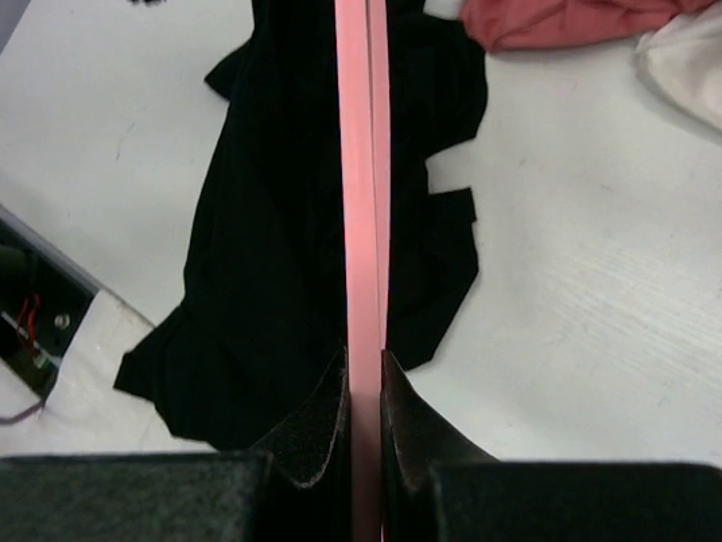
Q: Distance from camera to the surface at (485,174): does it exceed 7.3 inches? Reply YES or NO.
A: YES
Q: Guess how far the surface at (94,414) is from the lens. Report lengths in inches.
A: ~19.1 inches
Q: Guess how far the surface at (492,246) is from the lens. Report lengths in inches.
A: ~15.3 inches
Q: How far from the camera would you say the surface at (228,243) is? Report lengths in inches.
A: ~15.1 inches
Q: Can you measure the surface at (228,243) to the surface at (94,414)? Report lengths in inches.
A: ~9.2 inches
Q: distance the surface at (438,332) and the surface at (485,174)
Report lengths in inches.
A: ~4.9 inches
Q: Now find how far the surface at (492,246) is from the surface at (454,174). Report lengths in inches.
A: ~2.6 inches
Q: The surface at (454,174): more than 9.7 inches from the lens or not? Reply YES or NO.
A: YES
